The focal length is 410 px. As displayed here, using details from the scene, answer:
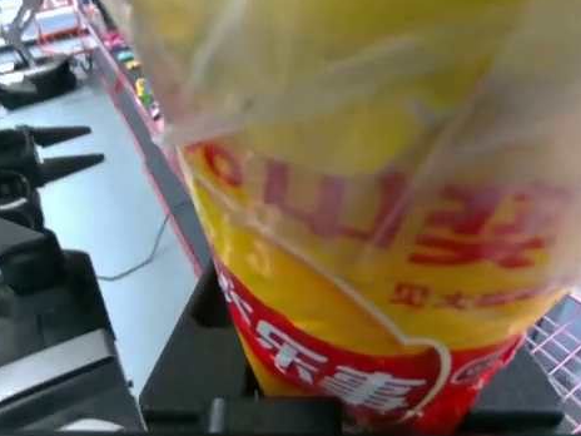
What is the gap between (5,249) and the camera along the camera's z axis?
0.524 m

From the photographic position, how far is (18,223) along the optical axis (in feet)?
1.688

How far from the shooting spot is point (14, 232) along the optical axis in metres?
0.516

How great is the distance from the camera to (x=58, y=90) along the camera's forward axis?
3.140 meters

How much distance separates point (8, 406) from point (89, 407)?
0.272 ft

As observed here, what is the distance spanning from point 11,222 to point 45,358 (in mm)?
173

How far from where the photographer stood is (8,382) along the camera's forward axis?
1.521ft

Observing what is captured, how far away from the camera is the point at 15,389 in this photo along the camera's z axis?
45.9 centimetres

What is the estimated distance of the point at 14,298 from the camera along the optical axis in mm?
560

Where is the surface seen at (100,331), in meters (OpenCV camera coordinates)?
(-0.245, 0.147, 0.530)

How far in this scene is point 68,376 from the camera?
47.8 cm

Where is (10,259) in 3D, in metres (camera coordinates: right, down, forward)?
(-0.366, 0.055, 0.535)

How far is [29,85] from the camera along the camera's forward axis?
118.65 inches

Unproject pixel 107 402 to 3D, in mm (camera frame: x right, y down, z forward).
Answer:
(-215, 217, 479)
